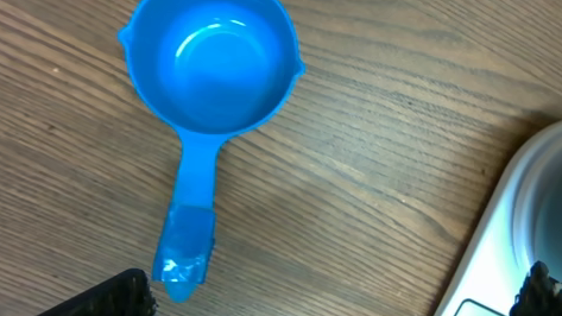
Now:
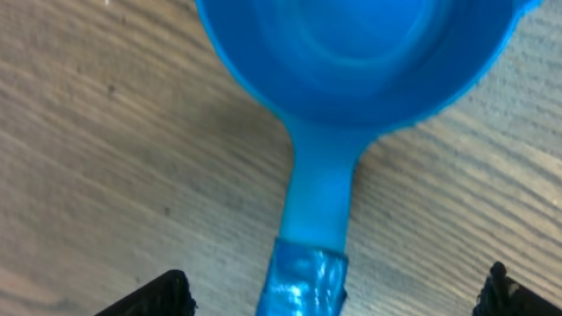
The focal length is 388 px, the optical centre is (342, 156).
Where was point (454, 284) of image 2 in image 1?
[296, 254]
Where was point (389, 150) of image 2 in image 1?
[247, 164]
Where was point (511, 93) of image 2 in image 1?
[317, 127]
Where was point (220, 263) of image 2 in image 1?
[126, 253]
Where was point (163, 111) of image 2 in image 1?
[90, 142]
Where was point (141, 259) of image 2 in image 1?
[60, 256]
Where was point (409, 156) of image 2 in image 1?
[260, 167]
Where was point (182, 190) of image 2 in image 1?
[99, 198]
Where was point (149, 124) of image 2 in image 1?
[78, 151]
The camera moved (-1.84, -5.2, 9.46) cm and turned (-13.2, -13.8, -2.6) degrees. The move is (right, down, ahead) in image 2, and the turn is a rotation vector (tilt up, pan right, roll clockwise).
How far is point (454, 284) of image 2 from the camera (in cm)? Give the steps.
In image 1: (296, 254)
Lens distortion: small
Corrected for the turn = (296, 254) rotated by (13.2, 13.8, 2.6) degrees = (388, 162)
Shift in y = 162 − 284 = -122 px
Pixels from centre = 162 − 156 = 6 px
Depth = (focal length × move down − pixels from centre × move ahead) ÷ shift = (388 × (-5.2) − 6 × 9.46) ÷ (-122) = (-2017.6 − 56.76) ÷ (-122) = -2074.36 ÷ (-122) = 17.0 cm
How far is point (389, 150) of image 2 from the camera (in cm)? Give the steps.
In image 1: (247, 164)
Lens distortion: small
Corrected for the turn = (247, 164) rotated by (13.2, 13.8, 2.6) degrees = (343, 72)
Shift in y = 72 − 150 = -78 px
Pixels from centre = 72 − 156 = -84 px
Depth = (focal length × move down − pixels from centre × move ahead) ÷ shift = (388 × (-5.2) − (-84) × 9.46) ÷ (-78) = (-2017.6 − (-794.64)) ÷ (-78) = -1222.96 ÷ (-78) = 15.7 cm
